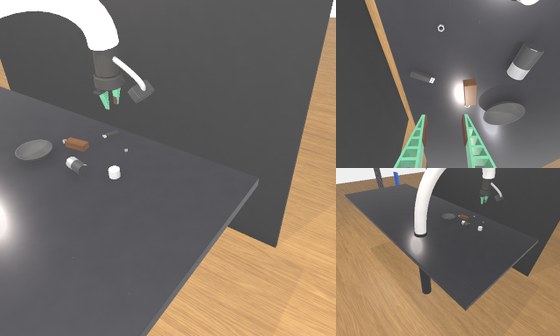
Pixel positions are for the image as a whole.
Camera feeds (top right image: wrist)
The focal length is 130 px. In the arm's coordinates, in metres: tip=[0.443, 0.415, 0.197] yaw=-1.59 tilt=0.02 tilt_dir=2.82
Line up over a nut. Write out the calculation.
Nut: pixel (439, 29)
Where the gripper would land: (445, 43)
Offset right in the picture ~ -0.008 m
Offset up in the picture ~ 0.026 m
Picture right, in the arm's axes = (cos(yaw), sin(yaw)) = (cos(-1.59), sin(-1.59)) = (-0.019, -1.000)
Picture up, in the arm's axes = (-sin(yaw), cos(yaw)) = (1.000, -0.019)
Move = offset right * picture right + offset up * picture up = -0.008 * (-0.019, -1.000) + 0.026 * (1.000, -0.019) = (0.026, 0.008) m
Target = tip + move = (0.443, 0.415) + (0.026, 0.008) = (0.469, 0.423) m
Distance to move = sqrt(0.026**2 + 0.008**2) = 0.027 m
Lined up before the move (within 0.02 m)? 0.027 >= 0.02, so no
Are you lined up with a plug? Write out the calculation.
Plug: pixel (421, 76)
Where the gripper would land: (445, 43)
Offset right in the picture ~ -0.048 m
Offset up in the picture ~ -0.068 m
Picture right, in the arm's axes = (cos(yaw), sin(yaw)) = (cos(-1.59), sin(-1.59)) = (-0.019, -1.000)
Picture up, in the arm's axes = (-sin(yaw), cos(yaw)) = (1.000, -0.019)
Move = offset right * picture right + offset up * picture up = -0.048 * (-0.019, -1.000) + (-0.068) * (1.000, -0.019) = (-0.067, 0.049) m
Target = tip + move = (0.443, 0.415) + (-0.067, 0.049) = (0.376, 0.464) m
Distance to move = sqrt((-0.067)**2 + 0.049**2) = 0.083 m
Lined up (within 0.02 m)? 0.083 >= 0.02, so no
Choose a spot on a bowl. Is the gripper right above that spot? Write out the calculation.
Bowl: pixel (503, 113)
Where the gripper would land: (445, 43)
Offset right in the picture ~ 0.172 m
Offset up in the picture ~ -0.214 m
Picture right, in the arm's axes = (cos(yaw), sin(yaw)) = (cos(-1.59), sin(-1.59)) = (-0.019, -1.000)
Picture up, in the arm's axes = (-sin(yaw), cos(yaw)) = (1.000, -0.019)
Move = offset right * picture right + offset up * picture up = 0.172 * (-0.019, -1.000) + (-0.214) * (1.000, -0.019) = (-0.217, -0.168) m
Target = tip + move = (0.443, 0.415) + (-0.217, -0.168) = (0.226, 0.247) m
Distance to move = sqrt((-0.217)**2 + (-0.168)**2) = 0.274 m
Lined up (within 0.02 m)? 0.274 >= 0.02, so no
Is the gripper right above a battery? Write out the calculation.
Battery: pixel (525, 60)
Where the gripper would land: (445, 43)
Offset right in the picture ~ 0.135 m
Offset up in the picture ~ -0.014 m
Picture right, in the arm's axes = (cos(yaw), sin(yaw)) = (cos(-1.59), sin(-1.59)) = (-0.019, -1.000)
Picture up, in the arm's axes = (-sin(yaw), cos(yaw)) = (1.000, -0.019)
Move = offset right * picture right + offset up * picture up = 0.135 * (-0.019, -1.000) + (-0.014) * (1.000, -0.019) = (-0.017, -0.135) m
Target = tip + move = (0.443, 0.415) + (-0.017, -0.135) = (0.426, 0.280) m
Distance to move = sqrt((-0.017)**2 + (-0.135)**2) = 0.136 m
Lined up (within 0.02 m)? 0.136 >= 0.02, so no
